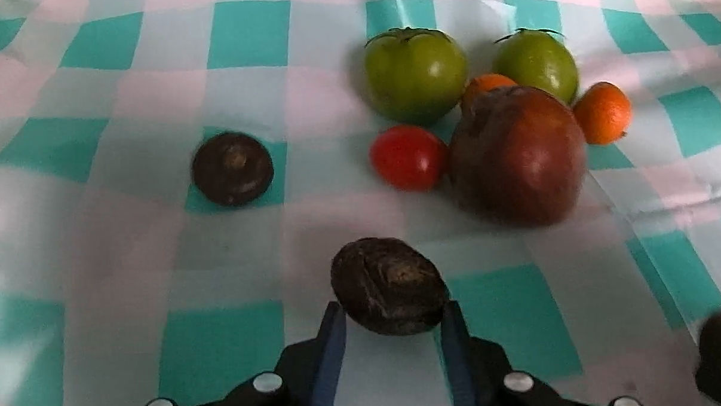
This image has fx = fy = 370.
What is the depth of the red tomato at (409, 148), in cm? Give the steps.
Actual span ≈ 3.3 cm
Edges: (397, 189), (417, 127)
Span in pixels = √((417 - 397)² + (189 - 127)²) = 65 px
Distance = focal length × actual span / span in pixels = 370 × 3.3 / 65 = 18.8 cm
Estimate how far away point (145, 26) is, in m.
0.191
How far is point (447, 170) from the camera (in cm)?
18.0
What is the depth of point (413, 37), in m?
0.196
